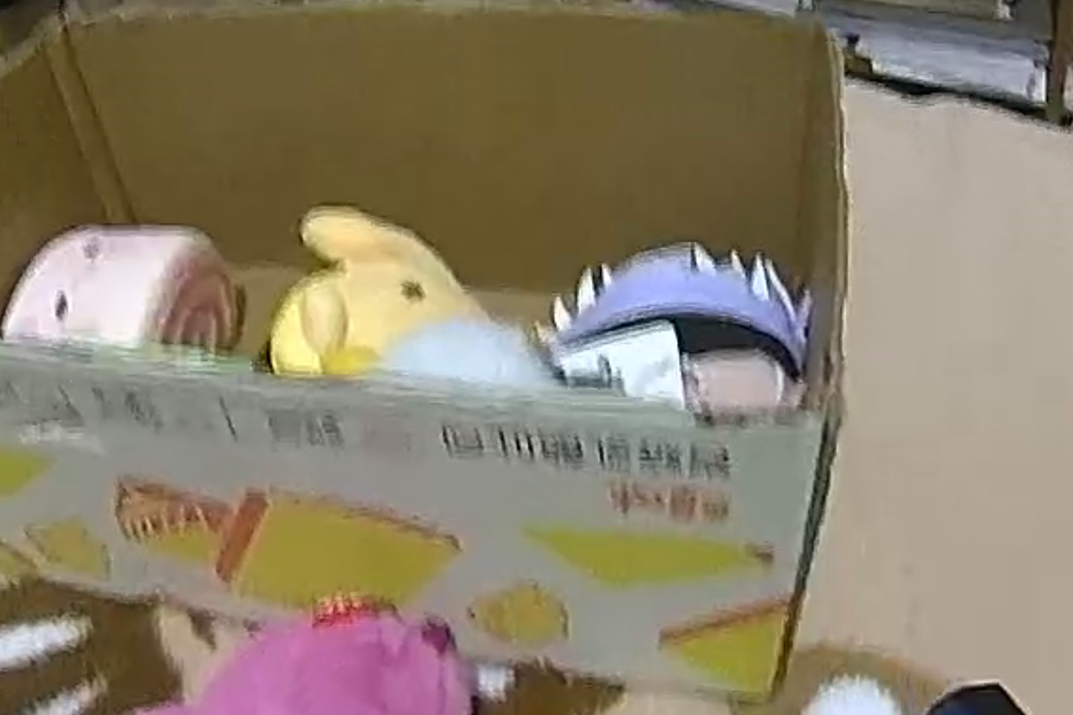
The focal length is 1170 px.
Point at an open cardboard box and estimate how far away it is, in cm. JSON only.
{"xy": [358, 534], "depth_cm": 26.4}
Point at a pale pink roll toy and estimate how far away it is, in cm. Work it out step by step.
Pixel: (131, 288)
Edges: (15, 284), (230, 289)
Apparent size = √((230 − 15)² + (289 − 284)²) = 215 px
Physical size ≈ 6.8 cm
Depth = focal length × physical size / apparent size = 1170 × 6.8 / 215 = 37.0 cm
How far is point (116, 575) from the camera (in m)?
0.317
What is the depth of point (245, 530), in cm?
27.7
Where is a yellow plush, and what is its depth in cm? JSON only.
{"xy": [368, 297], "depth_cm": 31.2}
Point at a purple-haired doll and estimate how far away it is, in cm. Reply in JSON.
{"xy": [680, 326], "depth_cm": 29.3}
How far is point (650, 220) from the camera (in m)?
0.352
